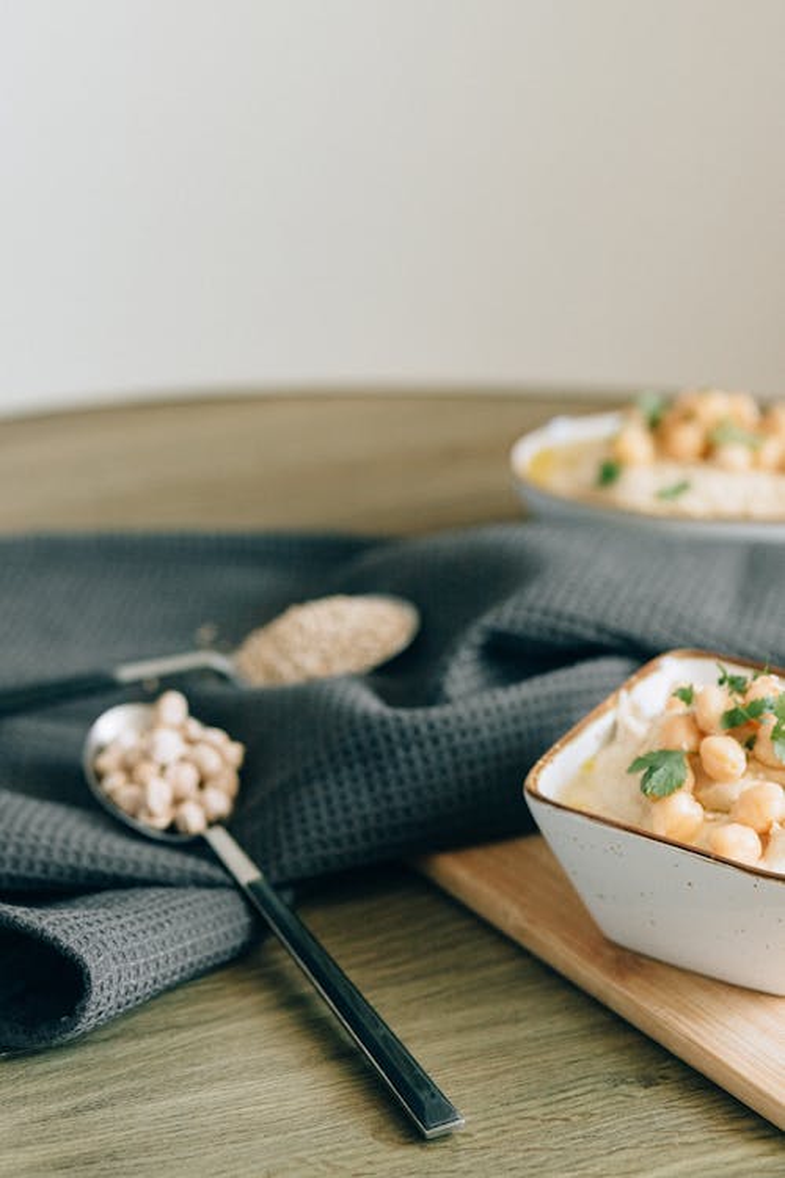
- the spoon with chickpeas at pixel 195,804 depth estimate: 71.2 cm
